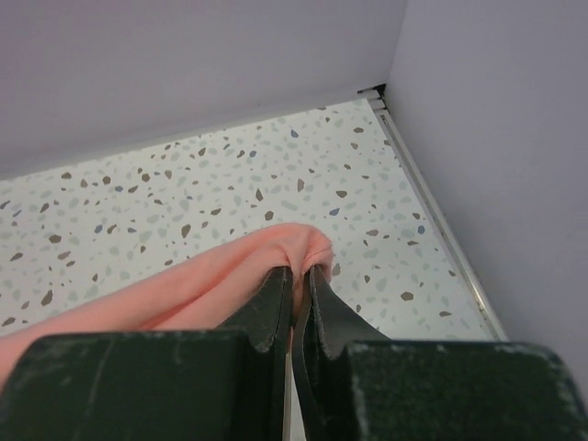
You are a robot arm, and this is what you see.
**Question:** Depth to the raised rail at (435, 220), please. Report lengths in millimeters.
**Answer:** 624mm.

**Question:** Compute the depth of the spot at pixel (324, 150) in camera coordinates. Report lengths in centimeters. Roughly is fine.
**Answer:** 67cm.

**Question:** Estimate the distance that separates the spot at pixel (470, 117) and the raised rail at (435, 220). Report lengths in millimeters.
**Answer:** 179mm.

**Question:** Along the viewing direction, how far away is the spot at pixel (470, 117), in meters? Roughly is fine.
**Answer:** 0.53m.

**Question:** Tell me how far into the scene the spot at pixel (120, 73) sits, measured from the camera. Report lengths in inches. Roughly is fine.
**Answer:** 22in.

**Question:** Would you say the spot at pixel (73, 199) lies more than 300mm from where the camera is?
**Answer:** Yes.

